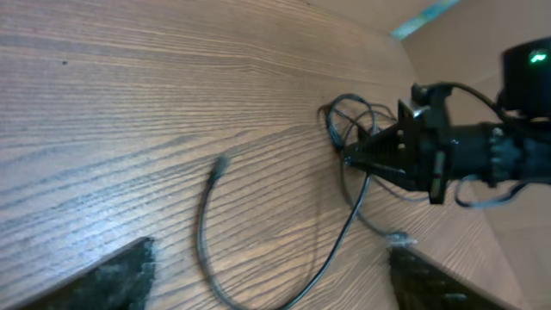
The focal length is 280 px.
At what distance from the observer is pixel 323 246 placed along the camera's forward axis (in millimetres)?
328

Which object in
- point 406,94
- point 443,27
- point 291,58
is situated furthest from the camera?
point 443,27

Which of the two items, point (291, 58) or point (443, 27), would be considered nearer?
point (291, 58)

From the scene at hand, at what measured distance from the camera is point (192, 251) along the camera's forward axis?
0.765 ft

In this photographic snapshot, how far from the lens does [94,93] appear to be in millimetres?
230

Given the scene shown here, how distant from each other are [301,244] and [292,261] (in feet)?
0.080

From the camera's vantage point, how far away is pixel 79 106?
219 mm

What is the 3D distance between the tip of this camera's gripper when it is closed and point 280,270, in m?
0.201

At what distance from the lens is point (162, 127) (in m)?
0.257

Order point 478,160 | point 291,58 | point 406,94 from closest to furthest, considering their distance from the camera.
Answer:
point 478,160
point 291,58
point 406,94

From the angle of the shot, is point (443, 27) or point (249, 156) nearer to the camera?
point (249, 156)

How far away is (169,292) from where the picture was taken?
0.211m

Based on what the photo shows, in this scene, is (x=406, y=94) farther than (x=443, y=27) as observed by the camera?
No

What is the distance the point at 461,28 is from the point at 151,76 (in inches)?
31.80

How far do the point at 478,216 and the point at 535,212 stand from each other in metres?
0.122

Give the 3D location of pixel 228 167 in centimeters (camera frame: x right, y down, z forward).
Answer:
(-4.9, 1.2, 28.6)

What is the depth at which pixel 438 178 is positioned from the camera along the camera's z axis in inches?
10.66

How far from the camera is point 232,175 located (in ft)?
0.939

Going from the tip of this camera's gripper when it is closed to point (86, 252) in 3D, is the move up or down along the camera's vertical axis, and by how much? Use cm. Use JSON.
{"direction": "down", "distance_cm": 3.2}

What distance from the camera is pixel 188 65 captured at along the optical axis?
30.2 cm

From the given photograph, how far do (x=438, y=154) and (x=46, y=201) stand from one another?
1.024 ft

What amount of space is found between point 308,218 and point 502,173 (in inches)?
7.67

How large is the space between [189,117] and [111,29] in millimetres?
108

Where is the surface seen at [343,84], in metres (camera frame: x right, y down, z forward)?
(0.122, -0.128, 0.507)

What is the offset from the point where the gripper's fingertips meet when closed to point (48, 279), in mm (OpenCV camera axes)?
(-141, 43, 77)

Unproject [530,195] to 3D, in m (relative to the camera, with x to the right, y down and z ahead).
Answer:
(0.623, 0.097, 0.678)

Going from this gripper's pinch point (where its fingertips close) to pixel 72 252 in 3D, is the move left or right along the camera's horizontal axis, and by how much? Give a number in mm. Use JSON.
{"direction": "left", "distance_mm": 134}
